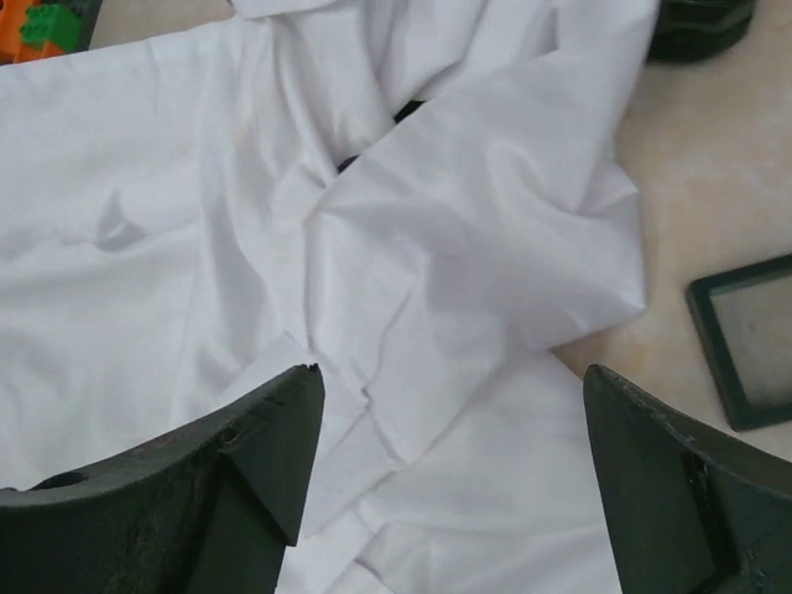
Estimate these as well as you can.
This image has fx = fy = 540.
* **sideways move to the cloth at pixel [168, 260]:** 0.18 metres left
* **remaining end effector advance to the cloth at pixel [168, 260]:** 0.16 metres
